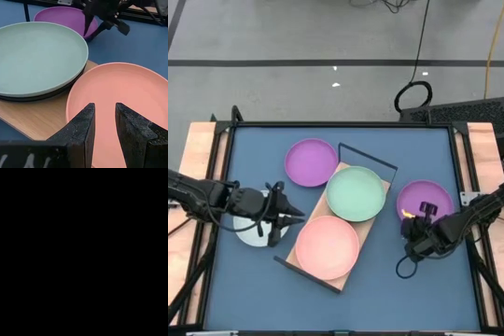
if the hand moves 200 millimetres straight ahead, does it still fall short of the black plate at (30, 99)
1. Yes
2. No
2
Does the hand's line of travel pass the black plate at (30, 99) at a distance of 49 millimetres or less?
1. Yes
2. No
2
